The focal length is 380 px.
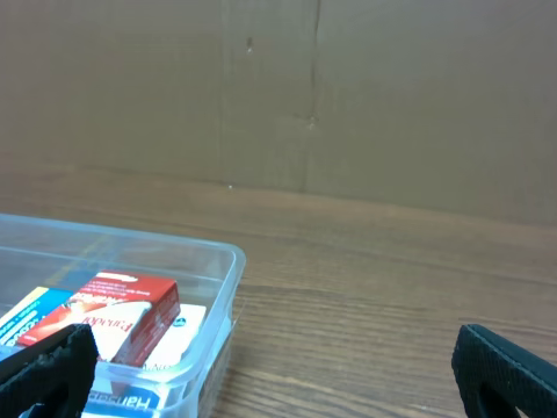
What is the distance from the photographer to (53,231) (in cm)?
32.3

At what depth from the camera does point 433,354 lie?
33.5 centimetres

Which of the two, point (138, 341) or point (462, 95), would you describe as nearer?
point (138, 341)

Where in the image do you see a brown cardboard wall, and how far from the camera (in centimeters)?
(306,94), 57.8 centimeters

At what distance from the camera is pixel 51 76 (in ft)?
2.151

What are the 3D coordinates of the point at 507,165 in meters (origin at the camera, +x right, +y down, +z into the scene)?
(0.336, -0.064, 0.557)

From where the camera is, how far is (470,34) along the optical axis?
499 millimetres

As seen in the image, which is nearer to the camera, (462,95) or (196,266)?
(196,266)

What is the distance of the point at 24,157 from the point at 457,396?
834 mm

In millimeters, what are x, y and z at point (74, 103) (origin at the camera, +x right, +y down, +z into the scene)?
(-370, -191, 670)

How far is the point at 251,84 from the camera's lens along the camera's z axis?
1.933ft

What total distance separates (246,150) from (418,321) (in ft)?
1.270

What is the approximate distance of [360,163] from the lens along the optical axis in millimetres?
605

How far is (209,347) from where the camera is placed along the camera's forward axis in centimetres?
21.3

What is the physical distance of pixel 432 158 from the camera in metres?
0.576

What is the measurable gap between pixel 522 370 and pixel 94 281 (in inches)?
11.53

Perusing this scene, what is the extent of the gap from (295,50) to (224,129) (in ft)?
0.560

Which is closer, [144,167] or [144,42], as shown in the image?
[144,42]
